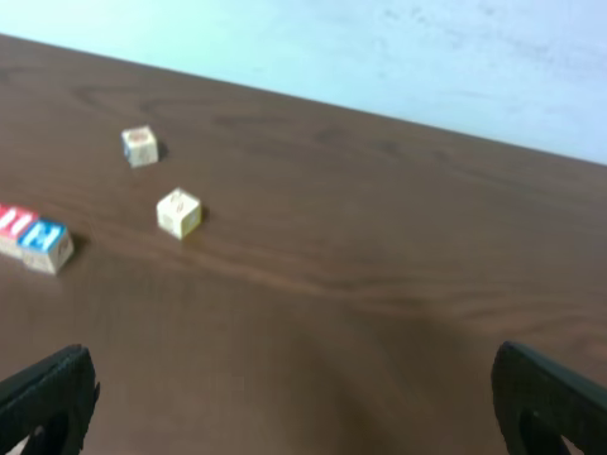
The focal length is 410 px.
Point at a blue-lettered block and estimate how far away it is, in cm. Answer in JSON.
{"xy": [44, 242], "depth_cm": 33.9}
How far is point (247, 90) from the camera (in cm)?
61.0
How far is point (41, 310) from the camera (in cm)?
33.1
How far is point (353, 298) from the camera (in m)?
0.386
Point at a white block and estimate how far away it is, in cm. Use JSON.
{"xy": [180, 206], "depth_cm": 39.0}
